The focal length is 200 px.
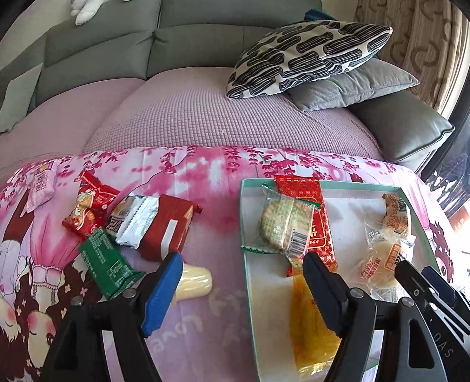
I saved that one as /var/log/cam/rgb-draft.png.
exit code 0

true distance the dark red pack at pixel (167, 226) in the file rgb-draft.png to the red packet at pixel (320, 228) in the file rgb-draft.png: 16.2cm.
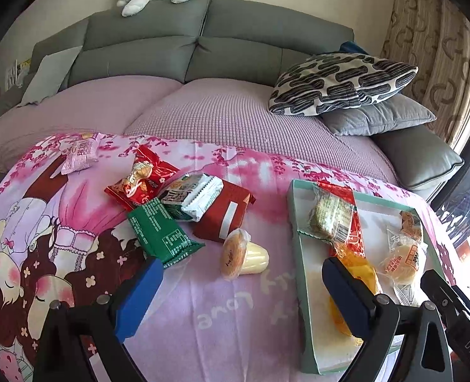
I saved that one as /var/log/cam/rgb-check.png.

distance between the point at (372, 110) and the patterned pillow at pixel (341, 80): 13.9cm.
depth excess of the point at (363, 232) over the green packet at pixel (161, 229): 6.4cm.
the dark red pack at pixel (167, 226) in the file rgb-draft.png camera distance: 18.5cm.
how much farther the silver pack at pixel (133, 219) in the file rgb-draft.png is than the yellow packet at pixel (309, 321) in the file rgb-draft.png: 4.2cm.
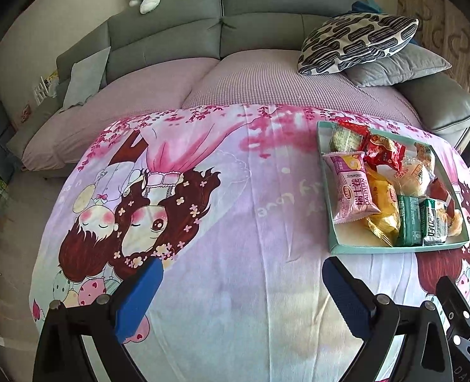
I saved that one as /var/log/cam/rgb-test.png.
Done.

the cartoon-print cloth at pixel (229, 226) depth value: 24.7cm.
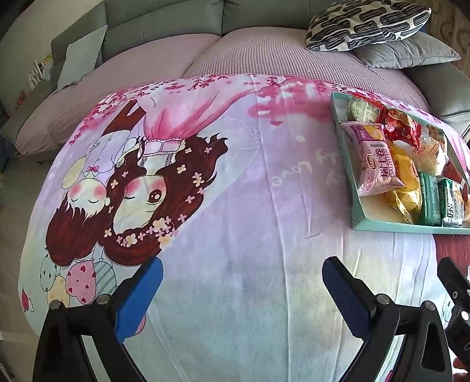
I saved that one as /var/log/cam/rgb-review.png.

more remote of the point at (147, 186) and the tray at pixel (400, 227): The point at (147, 186).
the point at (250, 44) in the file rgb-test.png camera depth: 73.6cm.
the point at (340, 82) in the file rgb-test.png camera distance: 43.1cm.
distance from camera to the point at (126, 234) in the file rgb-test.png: 26.1cm.
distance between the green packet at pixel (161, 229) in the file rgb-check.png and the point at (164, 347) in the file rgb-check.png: 10.9cm.
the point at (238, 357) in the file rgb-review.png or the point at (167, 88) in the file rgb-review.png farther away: The point at (167, 88) in the file rgb-review.png.
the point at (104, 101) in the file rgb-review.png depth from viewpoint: 38.5cm.
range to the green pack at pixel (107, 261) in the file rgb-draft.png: 14.9cm.
